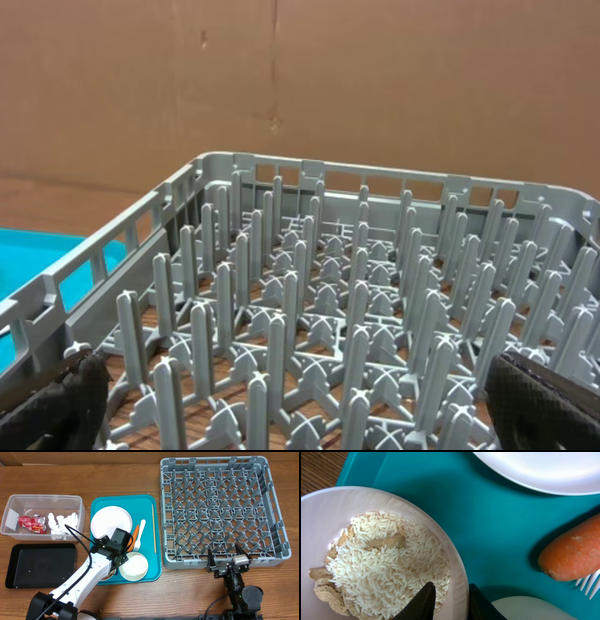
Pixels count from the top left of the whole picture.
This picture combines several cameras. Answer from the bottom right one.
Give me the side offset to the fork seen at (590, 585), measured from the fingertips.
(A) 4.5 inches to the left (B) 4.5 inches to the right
(B) 4.5 inches to the right

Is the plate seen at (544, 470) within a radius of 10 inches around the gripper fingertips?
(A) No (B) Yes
(B) Yes

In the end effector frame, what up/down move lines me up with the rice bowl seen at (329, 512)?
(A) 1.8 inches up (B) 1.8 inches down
(A) 1.8 inches up

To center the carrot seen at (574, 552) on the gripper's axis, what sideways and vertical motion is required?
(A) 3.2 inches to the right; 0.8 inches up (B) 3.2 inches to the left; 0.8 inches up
(A) 3.2 inches to the right; 0.8 inches up

